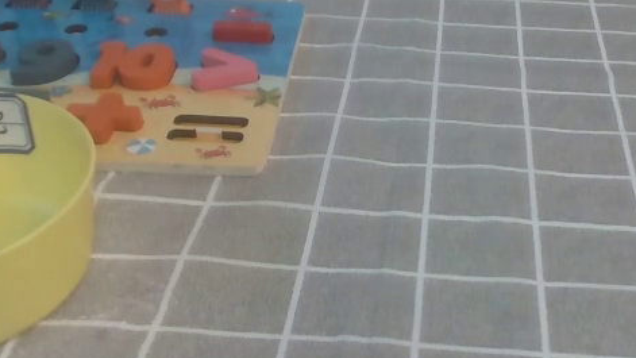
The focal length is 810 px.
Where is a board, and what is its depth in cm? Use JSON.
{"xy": [227, 126], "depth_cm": 39.6}
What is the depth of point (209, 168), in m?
0.373
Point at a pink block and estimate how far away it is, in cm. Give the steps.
Position in the image: (227, 69)
Edges: (197, 70), (255, 64)
Size in the image = √((255 − 197)² + (70 − 64)²) = 58 px
True size ≈ 3.0 cm
Depth = focal length × true size ÷ size in the image = 810 × 3.0 ÷ 58 = 41.9 cm
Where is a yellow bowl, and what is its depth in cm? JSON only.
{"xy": [43, 154], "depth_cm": 33.7}
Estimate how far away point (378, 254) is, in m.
0.336
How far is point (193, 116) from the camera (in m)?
0.400
